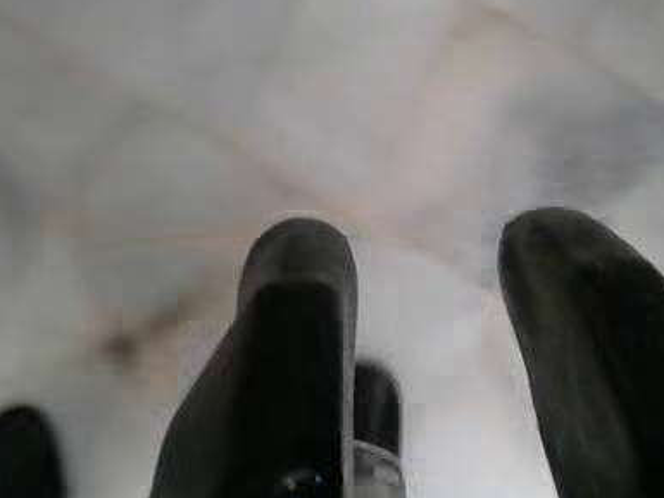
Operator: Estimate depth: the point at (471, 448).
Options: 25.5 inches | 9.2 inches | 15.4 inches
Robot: 25.5 inches
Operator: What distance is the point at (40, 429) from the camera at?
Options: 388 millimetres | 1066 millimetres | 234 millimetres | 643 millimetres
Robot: 643 millimetres
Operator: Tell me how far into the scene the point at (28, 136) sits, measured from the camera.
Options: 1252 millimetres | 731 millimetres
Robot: 731 millimetres
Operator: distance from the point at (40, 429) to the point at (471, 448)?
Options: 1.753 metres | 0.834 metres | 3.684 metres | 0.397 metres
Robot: 0.397 metres
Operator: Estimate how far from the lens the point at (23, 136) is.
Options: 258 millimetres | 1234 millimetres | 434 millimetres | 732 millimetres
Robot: 732 millimetres
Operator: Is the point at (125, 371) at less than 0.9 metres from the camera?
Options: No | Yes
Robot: Yes
